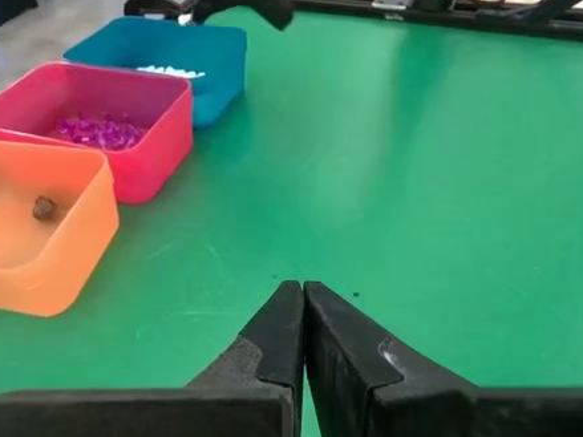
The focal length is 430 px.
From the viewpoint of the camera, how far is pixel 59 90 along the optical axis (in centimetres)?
50.1

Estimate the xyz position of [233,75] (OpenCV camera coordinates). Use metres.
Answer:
(-0.079, -0.193, 0.575)

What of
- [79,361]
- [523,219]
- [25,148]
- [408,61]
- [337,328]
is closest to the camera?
[337,328]

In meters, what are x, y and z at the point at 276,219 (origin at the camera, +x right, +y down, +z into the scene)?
(-0.015, 0.001, 0.431)

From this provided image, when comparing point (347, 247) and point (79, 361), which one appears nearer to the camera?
point (79, 361)

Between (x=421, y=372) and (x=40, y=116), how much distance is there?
549 millimetres

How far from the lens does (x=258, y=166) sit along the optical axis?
1.624 feet

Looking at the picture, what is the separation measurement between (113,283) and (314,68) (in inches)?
18.43

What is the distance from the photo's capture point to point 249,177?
480mm

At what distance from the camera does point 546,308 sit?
358 mm

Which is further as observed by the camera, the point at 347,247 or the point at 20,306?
the point at 347,247

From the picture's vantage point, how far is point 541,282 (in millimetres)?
377

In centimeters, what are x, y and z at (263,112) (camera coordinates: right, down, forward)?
(-3.9, -14.4, 58.6)

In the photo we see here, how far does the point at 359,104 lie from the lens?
60.1 centimetres

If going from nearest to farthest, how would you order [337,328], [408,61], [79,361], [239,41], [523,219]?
[337,328] → [79,361] → [523,219] → [239,41] → [408,61]

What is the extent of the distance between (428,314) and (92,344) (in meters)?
0.270

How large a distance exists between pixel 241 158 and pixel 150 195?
4.65 inches

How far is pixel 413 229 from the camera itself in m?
0.422

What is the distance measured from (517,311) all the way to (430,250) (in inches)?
3.34

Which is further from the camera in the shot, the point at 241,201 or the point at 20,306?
the point at 241,201

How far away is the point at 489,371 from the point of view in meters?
0.318

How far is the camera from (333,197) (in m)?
0.457

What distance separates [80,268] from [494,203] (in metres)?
0.402
